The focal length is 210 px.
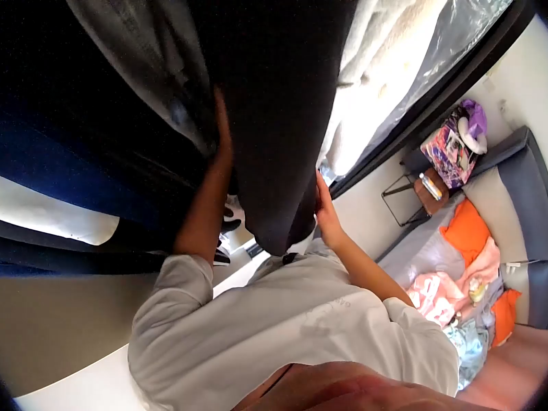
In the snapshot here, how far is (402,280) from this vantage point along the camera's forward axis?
3.399 ft

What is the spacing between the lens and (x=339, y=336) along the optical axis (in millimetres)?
230

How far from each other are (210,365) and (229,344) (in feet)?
0.123

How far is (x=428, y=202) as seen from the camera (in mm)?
1112

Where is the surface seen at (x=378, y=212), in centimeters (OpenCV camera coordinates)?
(81.8, 5.5, 152.2)

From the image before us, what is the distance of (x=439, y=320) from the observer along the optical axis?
93.6 cm

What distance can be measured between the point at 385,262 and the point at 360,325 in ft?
3.790

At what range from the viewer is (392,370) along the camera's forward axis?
163mm

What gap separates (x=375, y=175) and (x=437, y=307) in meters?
1.114

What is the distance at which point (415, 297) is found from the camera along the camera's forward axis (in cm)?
93.8

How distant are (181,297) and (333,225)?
299mm

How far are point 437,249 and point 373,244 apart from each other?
1.749 feet

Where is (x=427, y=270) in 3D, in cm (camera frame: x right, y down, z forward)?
(95.5, 40.7, 101.9)

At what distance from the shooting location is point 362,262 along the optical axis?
0.417 metres

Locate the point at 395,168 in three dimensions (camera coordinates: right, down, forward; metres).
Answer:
(1.023, -0.311, 1.554)

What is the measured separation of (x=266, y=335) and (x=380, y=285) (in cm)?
29.6

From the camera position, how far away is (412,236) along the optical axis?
1.183 metres

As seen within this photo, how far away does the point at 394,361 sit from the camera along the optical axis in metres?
0.175
